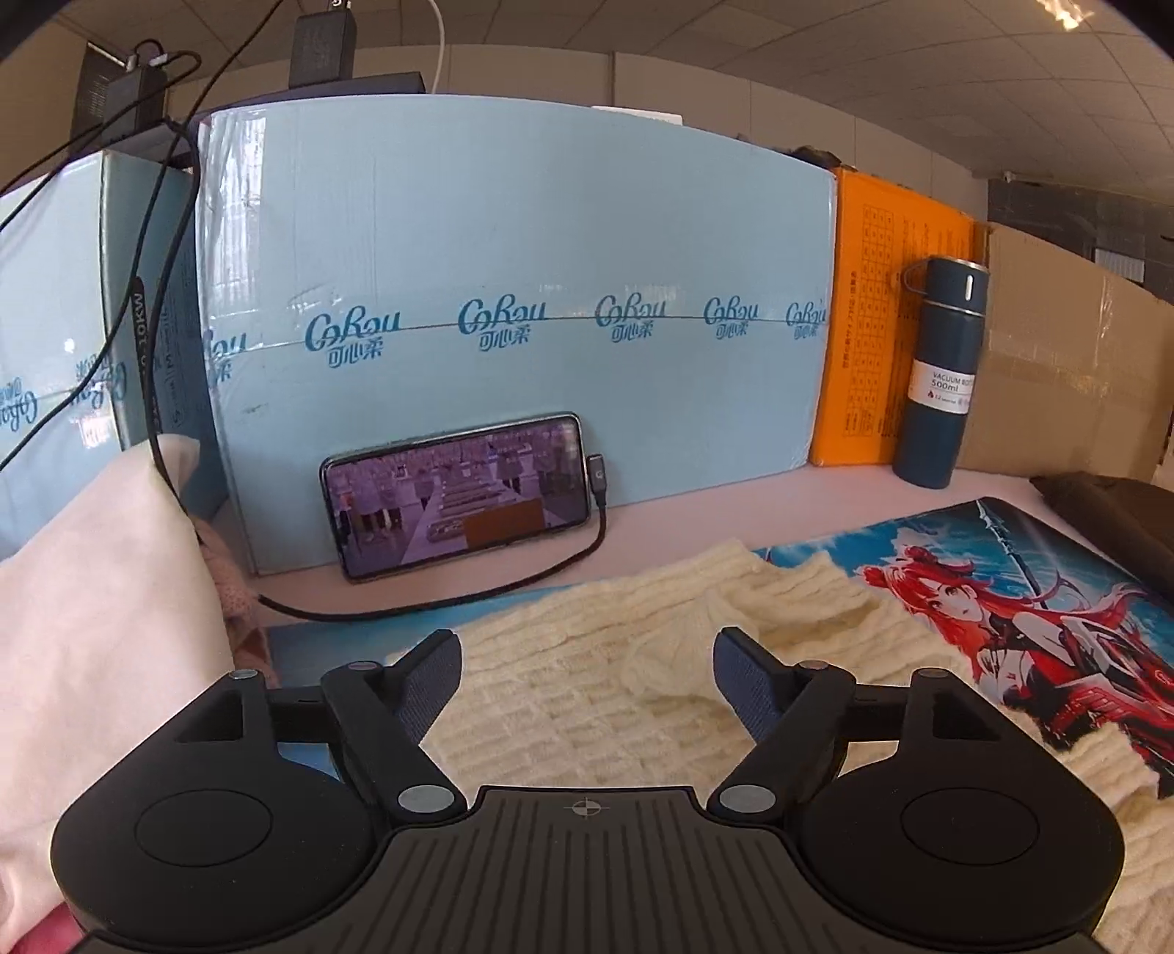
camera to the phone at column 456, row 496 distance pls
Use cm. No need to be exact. Estimated at 31 cm.
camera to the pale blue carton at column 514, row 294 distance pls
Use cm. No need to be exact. Estimated at 30 cm.
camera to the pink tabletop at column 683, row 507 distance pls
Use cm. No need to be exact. Estimated at 40 cm.
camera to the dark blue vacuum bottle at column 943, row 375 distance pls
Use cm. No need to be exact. Estimated at 41 cm.
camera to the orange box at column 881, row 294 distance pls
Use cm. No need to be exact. Estimated at 43 cm.
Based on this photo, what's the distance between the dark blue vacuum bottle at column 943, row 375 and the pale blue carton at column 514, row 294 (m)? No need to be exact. Looks like 0.38 m.
